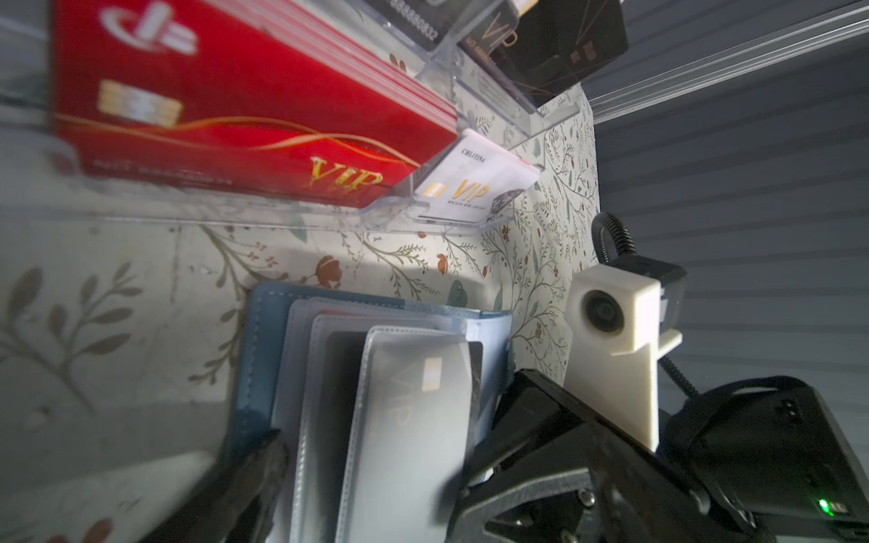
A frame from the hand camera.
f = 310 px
Q1. Distance of the slate-blue card holder near column 256, row 358 from the gripper fingertips?
A. 6 cm B. 13 cm C. 28 cm D. 3 cm
A1. A.

Q2. How far does the hand need to go straight ahead to be even with the black credit card near column 419, row 395?
A. 4 cm B. 2 cm C. 8 cm
A2. B.

